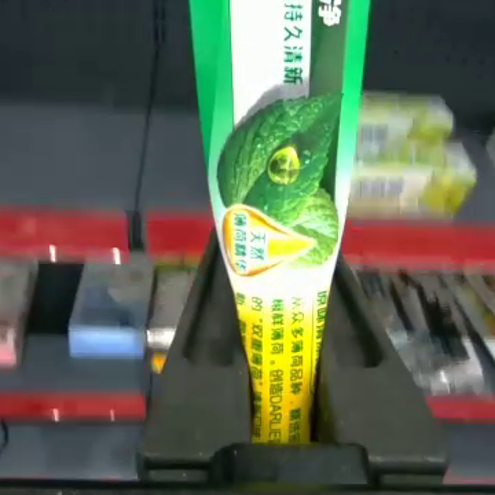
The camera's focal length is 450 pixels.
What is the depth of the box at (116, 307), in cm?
72.1
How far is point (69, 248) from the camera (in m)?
0.383
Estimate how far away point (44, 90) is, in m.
0.486
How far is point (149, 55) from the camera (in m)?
0.549
